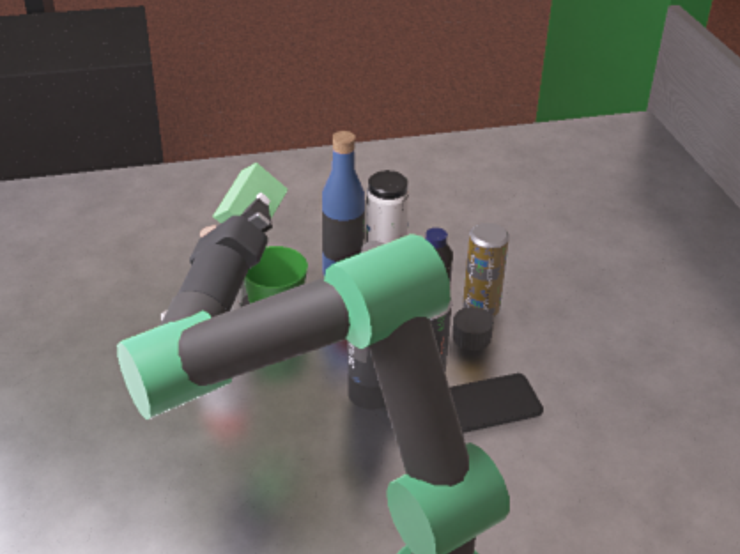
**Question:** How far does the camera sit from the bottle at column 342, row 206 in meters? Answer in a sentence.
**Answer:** The depth of the bottle at column 342, row 206 is 1.34 meters.

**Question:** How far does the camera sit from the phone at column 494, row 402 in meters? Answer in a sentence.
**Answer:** The depth of the phone at column 494, row 402 is 1.25 meters.

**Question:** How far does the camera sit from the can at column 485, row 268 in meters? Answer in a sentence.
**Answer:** The depth of the can at column 485, row 268 is 1.31 meters.

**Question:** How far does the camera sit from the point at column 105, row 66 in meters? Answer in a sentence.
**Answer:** The depth of the point at column 105, row 66 is 2.20 meters.

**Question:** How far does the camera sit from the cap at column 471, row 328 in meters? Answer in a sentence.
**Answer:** The depth of the cap at column 471, row 328 is 1.32 meters.

